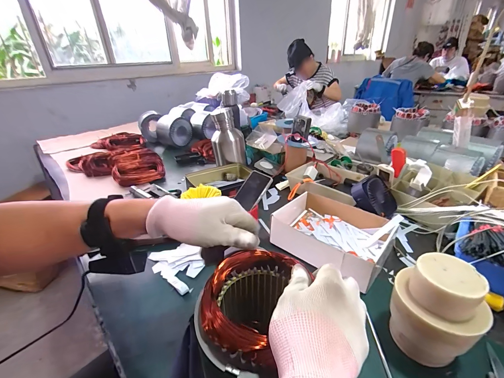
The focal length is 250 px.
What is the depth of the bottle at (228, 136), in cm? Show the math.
Opposite edges: (225, 108), (229, 164)
Physical size: about 20.7 cm
Size in the image = sqrt((229 - 225)^2 + (164 - 108)^2) = 56 px
Depth = focal length * physical size / size in the image = 250 * 20.7 / 56 = 92.4 cm
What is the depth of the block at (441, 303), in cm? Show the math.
Opposite edges: (438, 252), (438, 367)
Physical size: about 17.1 cm
Size in the image = 367 - 252 = 115 px
Depth = focal length * physical size / size in the image = 250 * 17.1 / 115 = 37.2 cm
